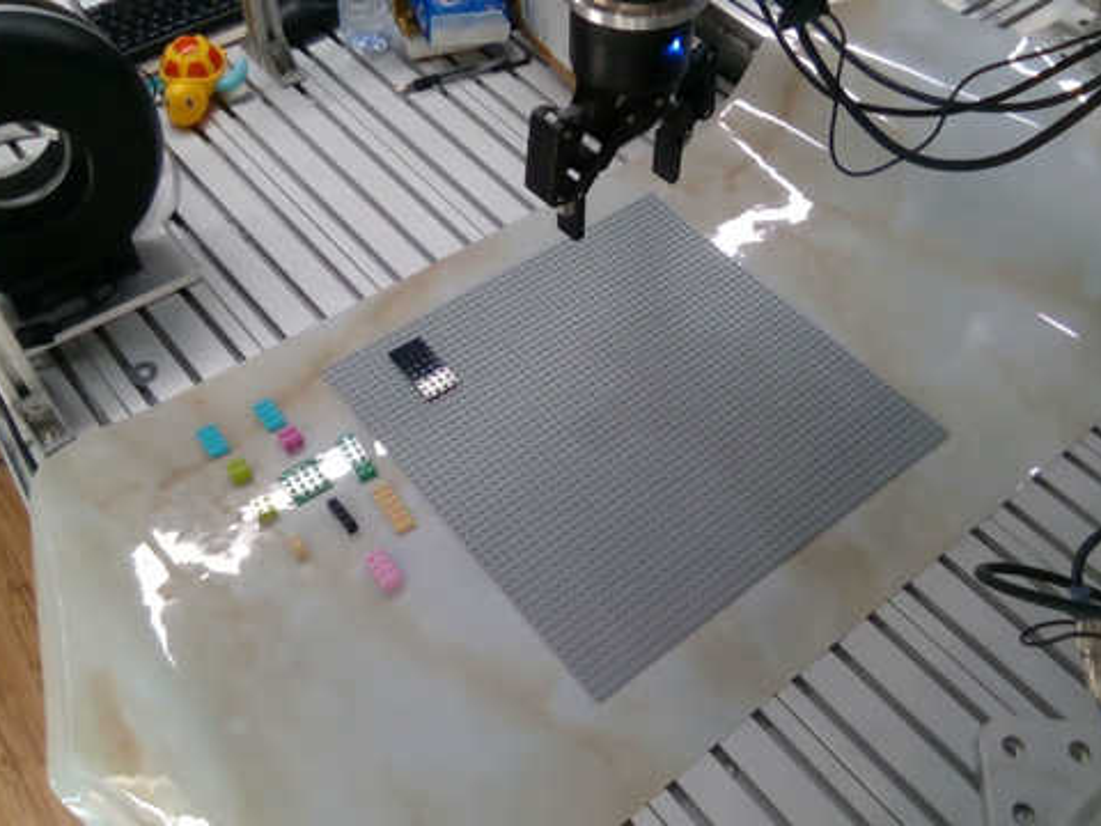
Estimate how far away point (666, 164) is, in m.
0.75
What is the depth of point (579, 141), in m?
0.69
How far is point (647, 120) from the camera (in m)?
0.69
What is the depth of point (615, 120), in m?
0.66
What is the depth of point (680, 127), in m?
0.72
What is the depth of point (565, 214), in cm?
70.0
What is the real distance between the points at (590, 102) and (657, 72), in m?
0.05
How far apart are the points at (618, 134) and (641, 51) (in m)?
0.07
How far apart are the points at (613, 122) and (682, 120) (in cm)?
7.2
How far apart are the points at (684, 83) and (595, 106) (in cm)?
10.7
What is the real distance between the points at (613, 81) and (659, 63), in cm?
2.9
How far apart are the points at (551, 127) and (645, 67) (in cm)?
6.5
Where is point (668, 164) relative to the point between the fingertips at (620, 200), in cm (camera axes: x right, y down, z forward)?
3.4, -2.7, 0.6
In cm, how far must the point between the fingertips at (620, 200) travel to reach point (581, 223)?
4.8
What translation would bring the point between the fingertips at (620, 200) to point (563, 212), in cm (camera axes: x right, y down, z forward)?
-3.9, 1.6, -4.4
